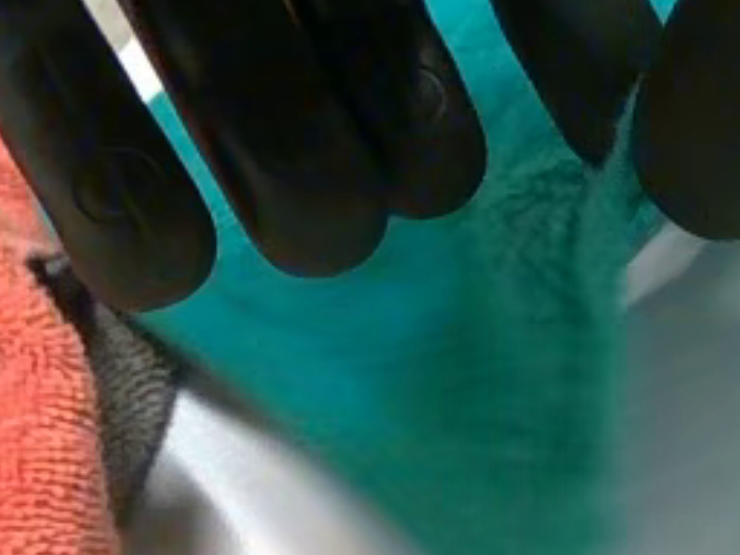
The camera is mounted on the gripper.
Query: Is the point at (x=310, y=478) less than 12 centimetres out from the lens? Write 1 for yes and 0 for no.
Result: 0
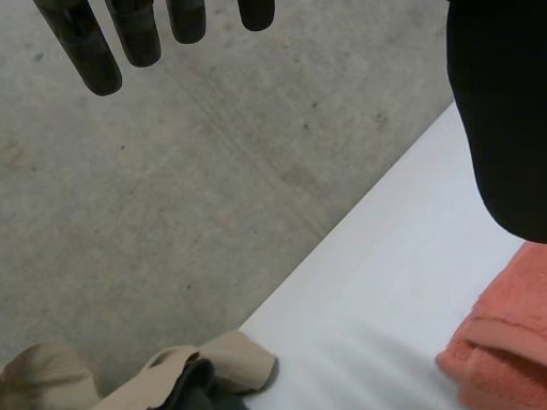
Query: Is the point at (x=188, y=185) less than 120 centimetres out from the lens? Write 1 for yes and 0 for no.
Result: 1
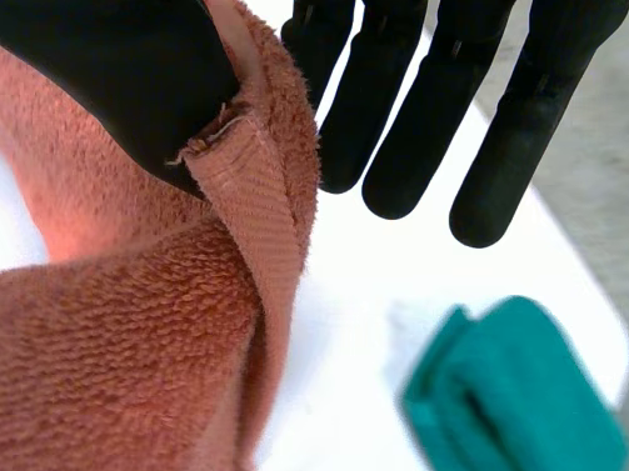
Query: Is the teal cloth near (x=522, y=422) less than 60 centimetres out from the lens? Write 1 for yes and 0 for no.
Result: 1
